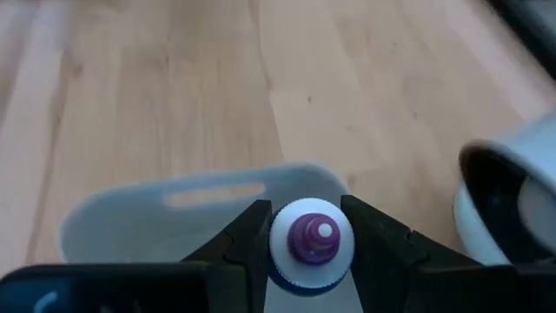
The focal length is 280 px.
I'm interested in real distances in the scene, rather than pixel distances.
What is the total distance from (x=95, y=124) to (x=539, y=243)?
0.330 metres

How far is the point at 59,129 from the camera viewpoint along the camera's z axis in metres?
0.245

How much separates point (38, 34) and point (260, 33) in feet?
0.775

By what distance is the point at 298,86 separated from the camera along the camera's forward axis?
0.279 meters

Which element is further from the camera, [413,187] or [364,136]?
[364,136]

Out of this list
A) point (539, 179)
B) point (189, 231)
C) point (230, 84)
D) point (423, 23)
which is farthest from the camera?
point (423, 23)

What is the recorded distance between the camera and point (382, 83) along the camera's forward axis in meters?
0.285

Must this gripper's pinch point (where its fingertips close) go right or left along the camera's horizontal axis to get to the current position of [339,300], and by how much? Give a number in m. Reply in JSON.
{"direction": "right", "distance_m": 0.029}

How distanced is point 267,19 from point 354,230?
30.1 centimetres

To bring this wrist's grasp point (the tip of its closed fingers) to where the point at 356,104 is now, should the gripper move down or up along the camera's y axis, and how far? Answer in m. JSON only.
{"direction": "up", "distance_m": 0.070}

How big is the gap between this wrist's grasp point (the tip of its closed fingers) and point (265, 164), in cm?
13.1

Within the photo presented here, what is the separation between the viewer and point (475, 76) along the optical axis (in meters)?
0.295

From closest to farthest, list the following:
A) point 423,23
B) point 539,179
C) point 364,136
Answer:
point 539,179, point 364,136, point 423,23

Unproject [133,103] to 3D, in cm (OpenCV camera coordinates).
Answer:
(-13.6, -5.0, 26.1)

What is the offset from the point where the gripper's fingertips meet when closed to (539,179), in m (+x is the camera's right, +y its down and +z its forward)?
(0.092, -0.010, 0.001)

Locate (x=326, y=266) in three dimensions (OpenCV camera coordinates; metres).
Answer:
(0.014, 0.033, 0.086)

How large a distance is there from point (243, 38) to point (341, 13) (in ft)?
0.406

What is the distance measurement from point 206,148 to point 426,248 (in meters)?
0.204

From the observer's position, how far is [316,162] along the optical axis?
0.240m

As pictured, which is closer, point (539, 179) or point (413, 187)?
point (539, 179)

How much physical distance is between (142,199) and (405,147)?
0.698 feet

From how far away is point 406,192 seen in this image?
0.230m

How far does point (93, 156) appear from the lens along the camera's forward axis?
23.4cm

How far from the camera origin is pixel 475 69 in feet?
0.984

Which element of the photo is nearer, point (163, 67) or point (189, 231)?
point (189, 231)

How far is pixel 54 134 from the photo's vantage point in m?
0.242

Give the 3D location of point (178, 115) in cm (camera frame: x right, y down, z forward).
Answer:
(-9.2, -3.9, 25.7)
